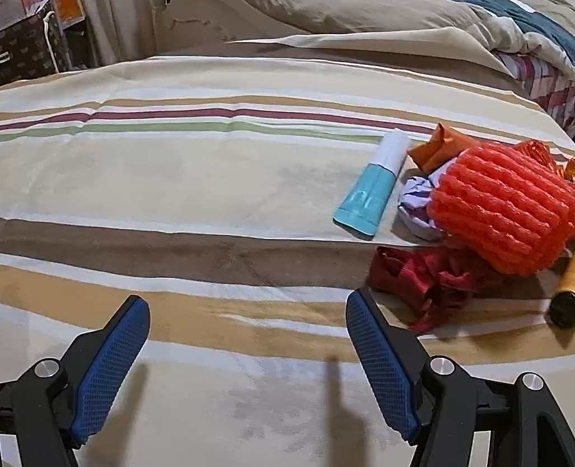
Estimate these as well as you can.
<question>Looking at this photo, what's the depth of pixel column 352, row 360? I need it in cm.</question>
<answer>13</answer>
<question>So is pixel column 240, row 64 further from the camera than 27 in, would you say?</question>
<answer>No.</answer>
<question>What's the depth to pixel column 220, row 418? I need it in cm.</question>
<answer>12</answer>
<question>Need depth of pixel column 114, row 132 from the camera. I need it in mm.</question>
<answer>230</answer>
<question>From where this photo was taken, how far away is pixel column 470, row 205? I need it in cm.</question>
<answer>14</answer>
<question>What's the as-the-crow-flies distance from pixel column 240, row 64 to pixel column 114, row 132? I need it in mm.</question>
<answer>150</answer>
